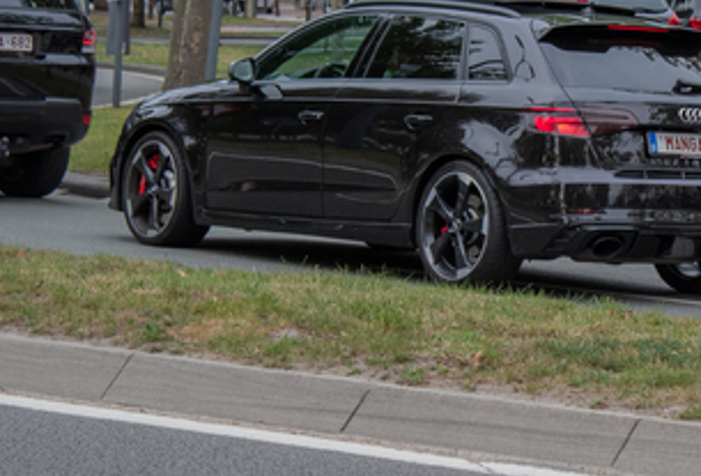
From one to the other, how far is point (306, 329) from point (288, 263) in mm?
3619

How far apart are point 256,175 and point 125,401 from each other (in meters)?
4.12

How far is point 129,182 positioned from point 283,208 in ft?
5.46

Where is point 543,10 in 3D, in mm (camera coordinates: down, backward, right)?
(-1246, -9756, 1055)

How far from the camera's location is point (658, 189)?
9.06 metres

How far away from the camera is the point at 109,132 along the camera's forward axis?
19.6 meters

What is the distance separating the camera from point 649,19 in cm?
977

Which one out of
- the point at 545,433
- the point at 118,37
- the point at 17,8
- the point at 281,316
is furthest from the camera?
the point at 118,37

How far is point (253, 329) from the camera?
7.28m

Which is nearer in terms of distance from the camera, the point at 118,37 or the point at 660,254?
the point at 660,254

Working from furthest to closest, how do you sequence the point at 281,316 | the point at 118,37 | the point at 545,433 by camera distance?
the point at 118,37 > the point at 281,316 > the point at 545,433

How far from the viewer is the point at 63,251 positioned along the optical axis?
10232mm

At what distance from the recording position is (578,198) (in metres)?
8.89

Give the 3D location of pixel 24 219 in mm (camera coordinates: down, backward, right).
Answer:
(-136, -13033, -2317)

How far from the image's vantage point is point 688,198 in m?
9.13

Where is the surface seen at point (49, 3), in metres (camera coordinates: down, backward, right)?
(-1.83, -14.14, -2.34)

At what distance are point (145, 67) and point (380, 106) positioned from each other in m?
21.5

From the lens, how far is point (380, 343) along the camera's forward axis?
276 inches

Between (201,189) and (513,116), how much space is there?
271 cm

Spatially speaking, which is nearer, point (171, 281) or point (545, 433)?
point (545, 433)

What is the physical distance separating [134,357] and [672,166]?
3.45 metres

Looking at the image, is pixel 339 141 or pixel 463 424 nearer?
pixel 463 424

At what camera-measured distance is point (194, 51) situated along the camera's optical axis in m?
17.1
